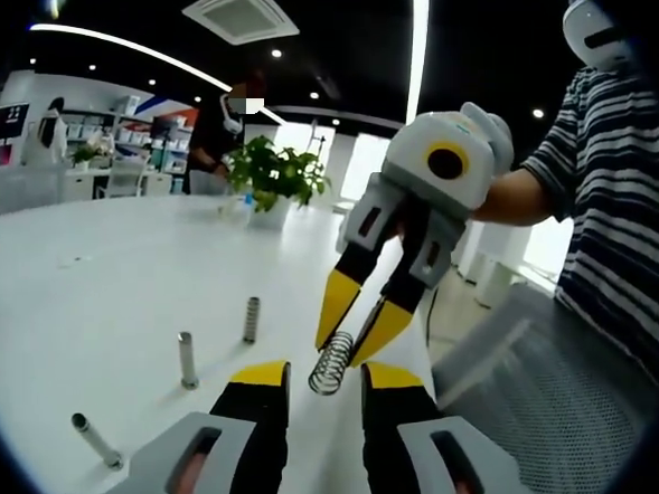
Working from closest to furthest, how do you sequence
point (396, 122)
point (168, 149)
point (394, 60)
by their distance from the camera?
point (394, 60) < point (168, 149) < point (396, 122)

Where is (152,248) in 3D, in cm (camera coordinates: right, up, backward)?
(-36.9, -0.1, -39.6)

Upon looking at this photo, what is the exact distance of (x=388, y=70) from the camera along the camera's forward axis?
2.642m

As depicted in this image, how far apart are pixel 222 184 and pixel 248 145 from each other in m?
0.588

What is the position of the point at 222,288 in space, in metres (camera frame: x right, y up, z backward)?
(-0.169, -0.065, -0.342)

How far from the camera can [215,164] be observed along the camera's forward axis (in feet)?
3.835

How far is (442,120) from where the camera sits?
0.113m

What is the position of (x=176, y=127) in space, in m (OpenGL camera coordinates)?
(-2.516, 1.977, -2.939)

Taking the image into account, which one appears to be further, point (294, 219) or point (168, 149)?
point (168, 149)

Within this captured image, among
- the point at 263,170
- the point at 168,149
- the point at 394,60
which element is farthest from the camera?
the point at 168,149

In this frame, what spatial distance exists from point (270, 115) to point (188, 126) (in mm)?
1837

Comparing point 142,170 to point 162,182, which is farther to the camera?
point 162,182

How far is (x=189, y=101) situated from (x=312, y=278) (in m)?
5.427

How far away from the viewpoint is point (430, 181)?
142 mm

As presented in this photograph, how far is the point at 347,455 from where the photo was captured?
0.132 metres

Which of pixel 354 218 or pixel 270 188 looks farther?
pixel 270 188

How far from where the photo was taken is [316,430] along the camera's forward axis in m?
0.153

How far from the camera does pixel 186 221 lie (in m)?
0.647

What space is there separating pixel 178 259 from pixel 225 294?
151 mm

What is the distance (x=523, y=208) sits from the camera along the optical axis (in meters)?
0.247

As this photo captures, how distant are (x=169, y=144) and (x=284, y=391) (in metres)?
4.330

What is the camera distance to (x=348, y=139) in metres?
4.660

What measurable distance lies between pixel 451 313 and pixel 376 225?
2918 millimetres
